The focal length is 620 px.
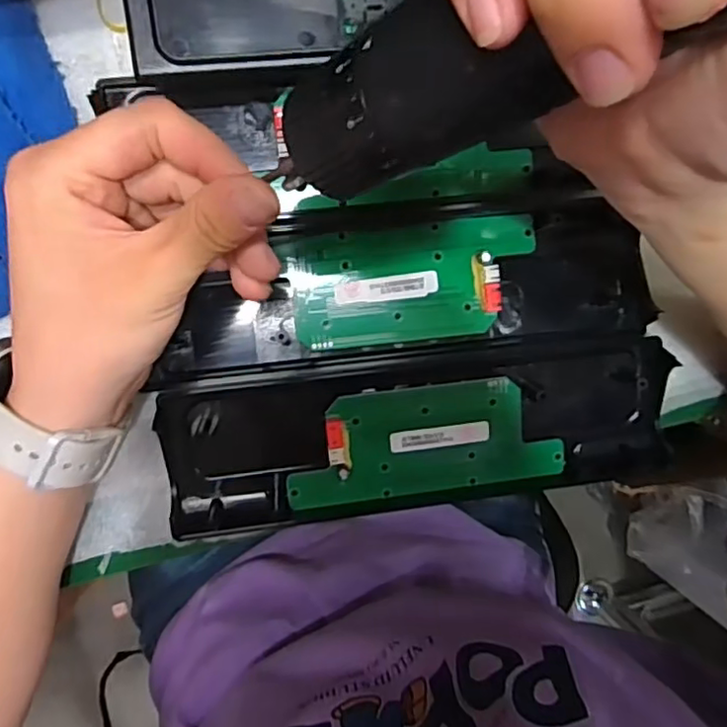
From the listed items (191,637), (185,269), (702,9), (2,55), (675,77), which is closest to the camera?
(702,9)

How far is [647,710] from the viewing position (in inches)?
9.58

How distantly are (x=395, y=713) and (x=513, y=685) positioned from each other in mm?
61

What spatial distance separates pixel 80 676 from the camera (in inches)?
44.00

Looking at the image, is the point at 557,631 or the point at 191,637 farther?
the point at 191,637

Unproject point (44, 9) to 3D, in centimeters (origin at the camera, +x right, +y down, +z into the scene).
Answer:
(-13.8, -15.4, 27.1)

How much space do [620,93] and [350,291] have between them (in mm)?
194

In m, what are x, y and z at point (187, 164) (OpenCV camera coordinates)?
(-0.057, -0.064, 0.202)

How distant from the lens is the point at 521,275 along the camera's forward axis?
0.30 meters

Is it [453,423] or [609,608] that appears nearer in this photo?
[453,423]

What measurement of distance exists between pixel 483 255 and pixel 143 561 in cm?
22.4

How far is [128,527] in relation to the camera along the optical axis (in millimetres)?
305

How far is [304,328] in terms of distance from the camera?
29.0 cm

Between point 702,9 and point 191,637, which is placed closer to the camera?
point 702,9

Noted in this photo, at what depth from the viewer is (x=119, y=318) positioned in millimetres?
200

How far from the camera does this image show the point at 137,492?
30.1 cm

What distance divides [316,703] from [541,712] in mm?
112

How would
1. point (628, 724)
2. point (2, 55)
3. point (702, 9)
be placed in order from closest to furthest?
1. point (702, 9)
2. point (628, 724)
3. point (2, 55)

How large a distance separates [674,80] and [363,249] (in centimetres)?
17.9

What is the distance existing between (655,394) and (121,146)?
0.887 feet

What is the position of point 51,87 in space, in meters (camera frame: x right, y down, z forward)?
(-0.138, -0.122, 0.276)

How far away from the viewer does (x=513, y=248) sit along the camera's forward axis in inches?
11.77

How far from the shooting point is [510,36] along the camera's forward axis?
10.9 centimetres
